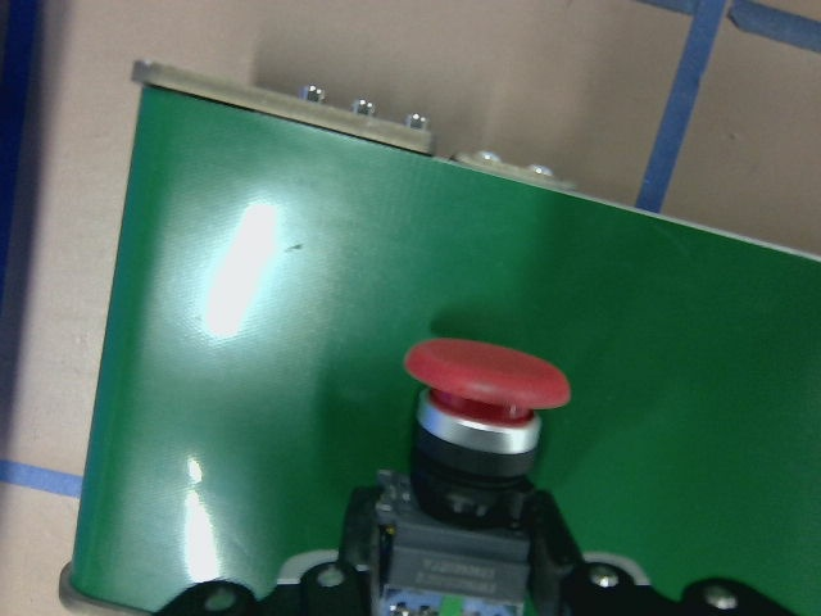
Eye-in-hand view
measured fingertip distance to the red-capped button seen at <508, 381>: 5 centimeters
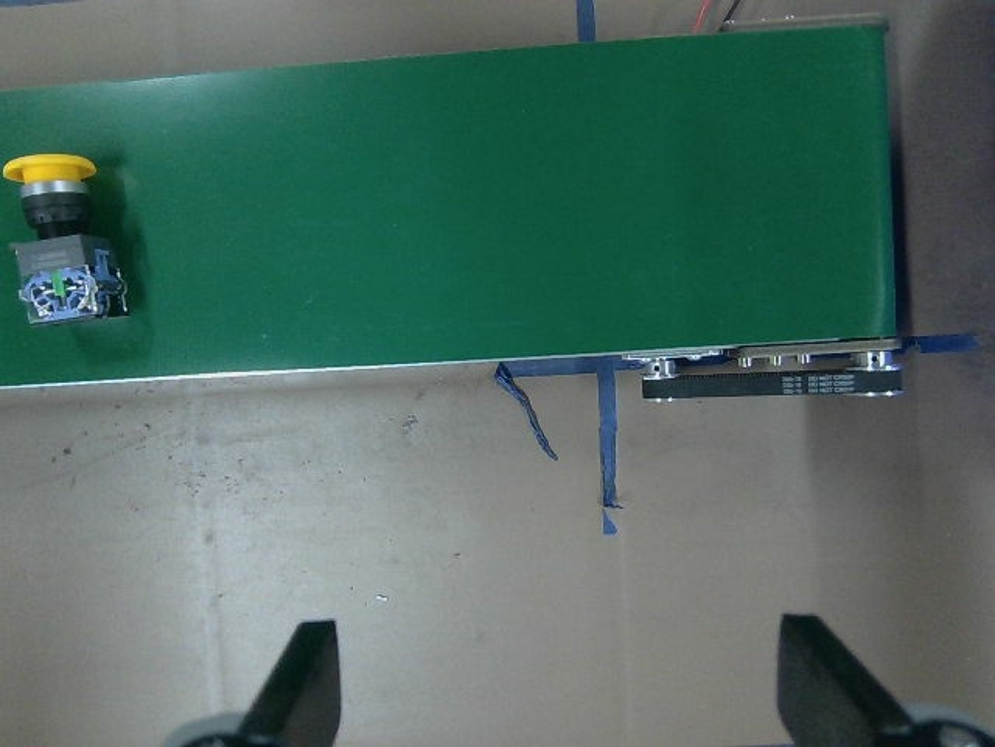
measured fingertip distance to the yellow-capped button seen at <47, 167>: 33 centimeters
